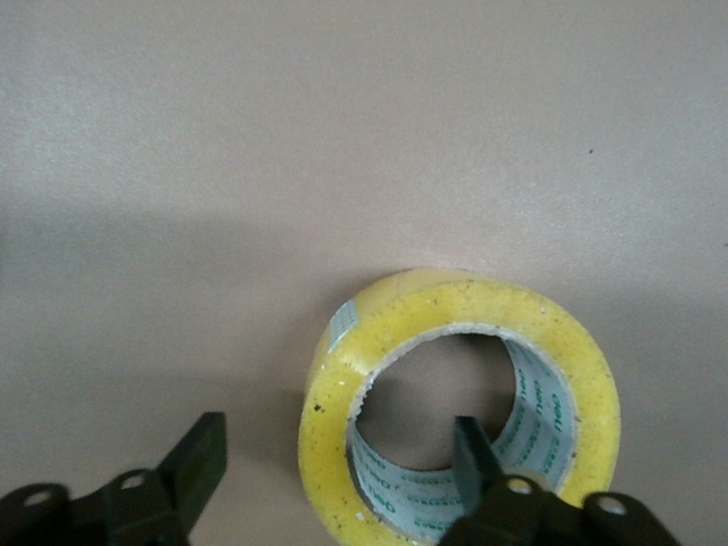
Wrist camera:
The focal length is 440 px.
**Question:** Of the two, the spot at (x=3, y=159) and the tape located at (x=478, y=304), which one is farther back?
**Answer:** The spot at (x=3, y=159) is the more distant one.

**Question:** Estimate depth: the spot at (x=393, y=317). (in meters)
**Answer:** Estimated at 0.140 m.

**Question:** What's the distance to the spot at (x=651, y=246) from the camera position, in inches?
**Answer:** I'd estimate 7.7 in.

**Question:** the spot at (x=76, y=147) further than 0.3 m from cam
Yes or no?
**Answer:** no

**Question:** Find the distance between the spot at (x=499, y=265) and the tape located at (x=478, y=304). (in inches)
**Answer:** That's roughly 2.2 in.

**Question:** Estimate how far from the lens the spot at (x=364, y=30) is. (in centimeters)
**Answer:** The camera is 17.5 cm from the spot at (x=364, y=30).

